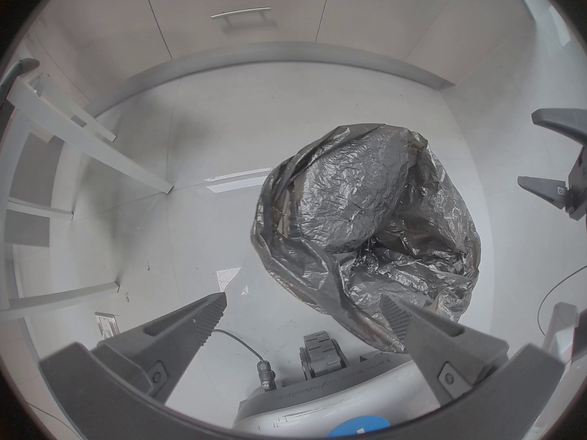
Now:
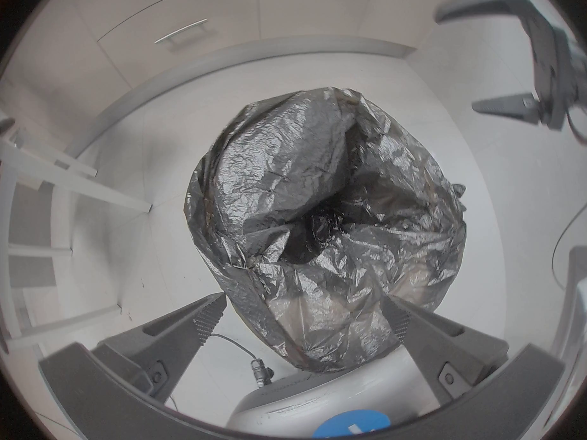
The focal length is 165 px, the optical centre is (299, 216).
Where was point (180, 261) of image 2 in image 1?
[195, 251]
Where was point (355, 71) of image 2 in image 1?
[395, 94]
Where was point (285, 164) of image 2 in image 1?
[365, 198]
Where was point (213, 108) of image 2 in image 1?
[254, 101]
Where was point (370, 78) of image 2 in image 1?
[408, 105]
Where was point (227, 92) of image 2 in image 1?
[270, 87]
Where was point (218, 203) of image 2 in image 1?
[300, 222]
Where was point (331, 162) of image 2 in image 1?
[393, 199]
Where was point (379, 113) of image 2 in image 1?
[438, 163]
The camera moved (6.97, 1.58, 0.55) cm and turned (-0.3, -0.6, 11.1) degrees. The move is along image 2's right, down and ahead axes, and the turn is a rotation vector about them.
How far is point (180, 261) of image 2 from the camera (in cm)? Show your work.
Same point in image 1: (195, 251)
Lens distortion: too large to triangulate
Depth by eye ≈ 34.2 cm
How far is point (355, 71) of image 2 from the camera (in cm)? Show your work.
Same point in image 1: (395, 94)
Lens distortion: too large to triangulate
Depth by eye ≈ 51.3 cm
